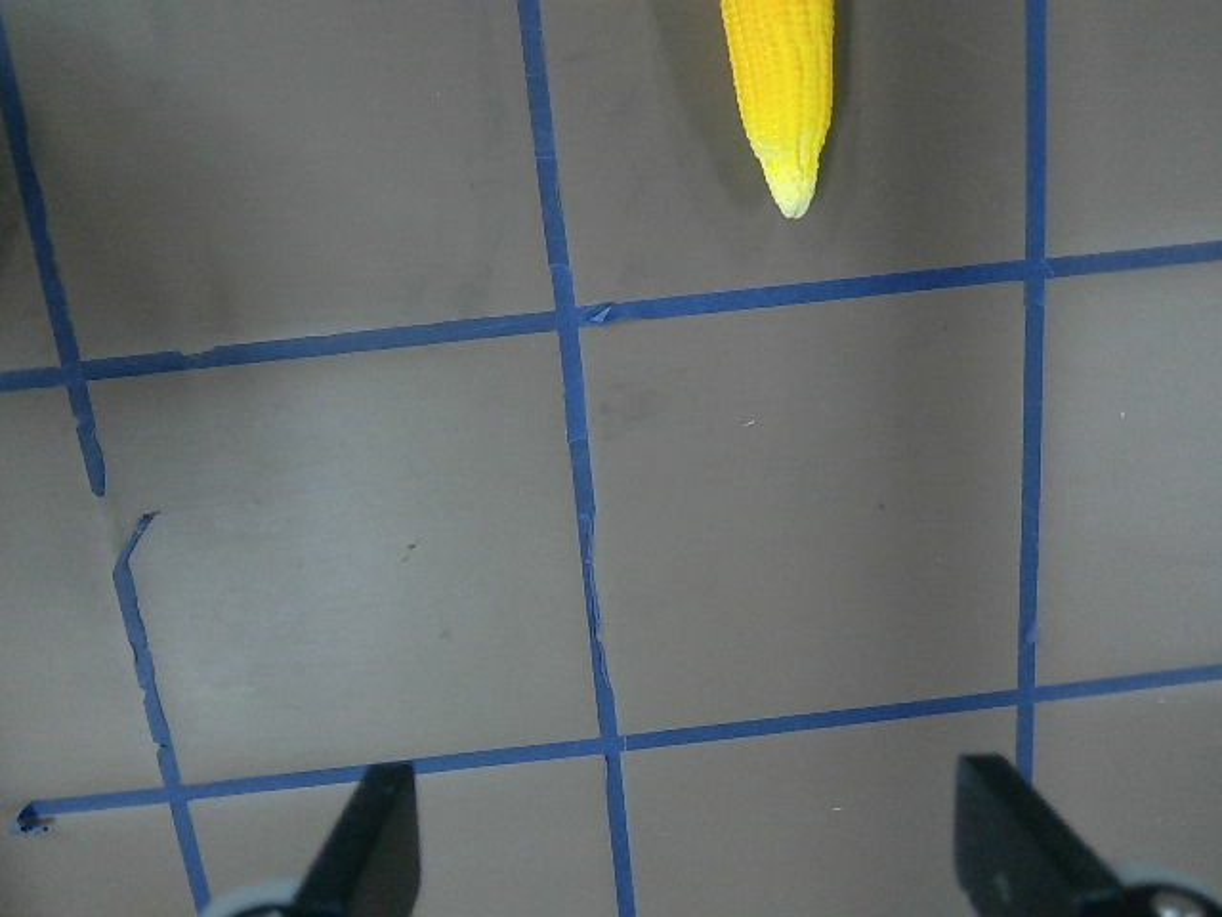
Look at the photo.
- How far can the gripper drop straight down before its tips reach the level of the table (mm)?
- About 303 millimetres.
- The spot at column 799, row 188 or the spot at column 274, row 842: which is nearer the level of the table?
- The spot at column 274, row 842.
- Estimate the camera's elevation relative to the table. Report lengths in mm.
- About 444 millimetres.
